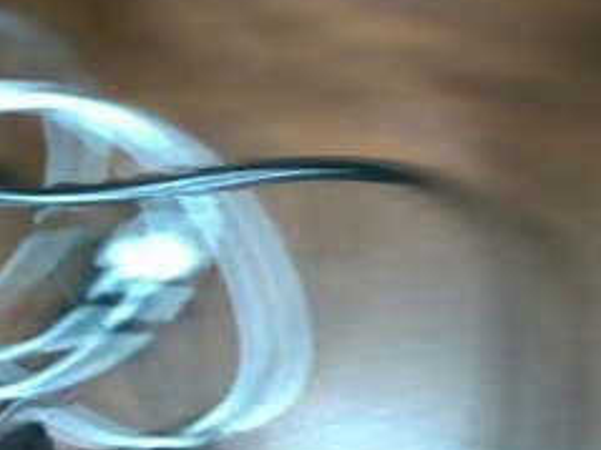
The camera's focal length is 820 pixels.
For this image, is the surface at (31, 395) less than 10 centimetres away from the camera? no
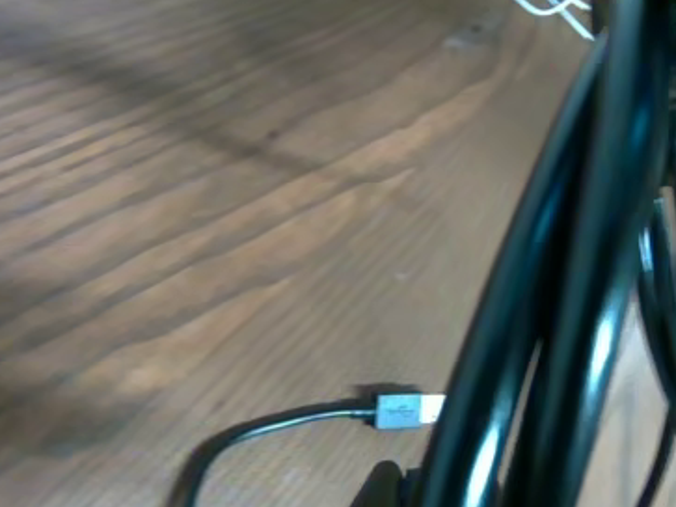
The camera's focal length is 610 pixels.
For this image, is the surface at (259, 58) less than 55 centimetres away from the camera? yes
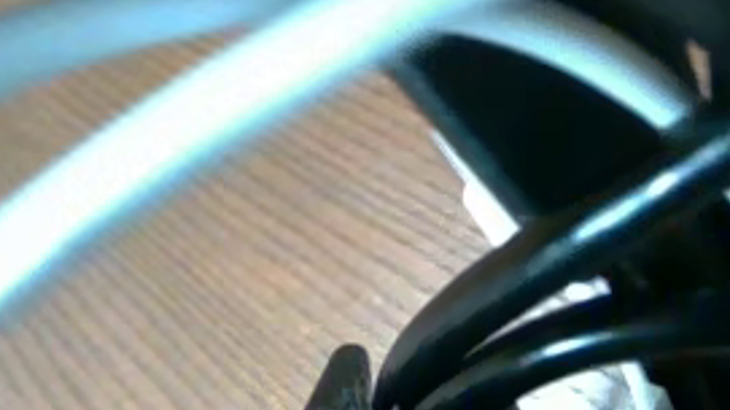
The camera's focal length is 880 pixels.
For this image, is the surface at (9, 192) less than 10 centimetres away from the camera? no
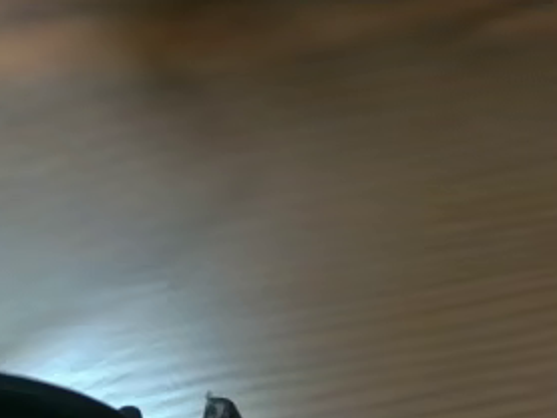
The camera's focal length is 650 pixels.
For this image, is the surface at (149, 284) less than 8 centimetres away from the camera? no
